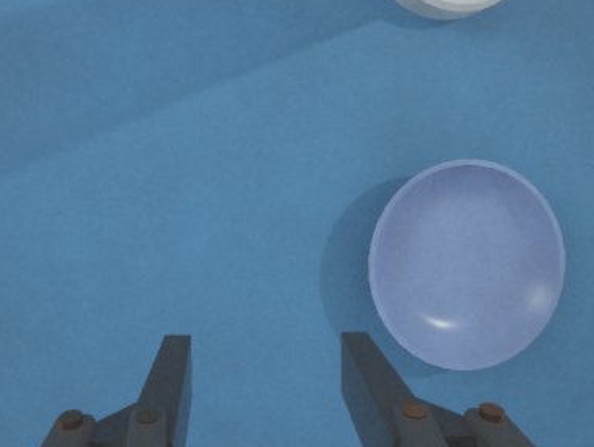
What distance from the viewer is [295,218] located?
290mm

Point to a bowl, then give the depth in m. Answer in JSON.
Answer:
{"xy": [466, 264], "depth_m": 0.314}

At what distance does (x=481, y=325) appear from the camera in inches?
12.43

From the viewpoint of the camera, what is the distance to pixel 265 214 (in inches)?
11.24

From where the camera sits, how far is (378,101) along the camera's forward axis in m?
0.294

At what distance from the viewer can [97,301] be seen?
0.882 ft

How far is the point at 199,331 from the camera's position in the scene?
28.4cm
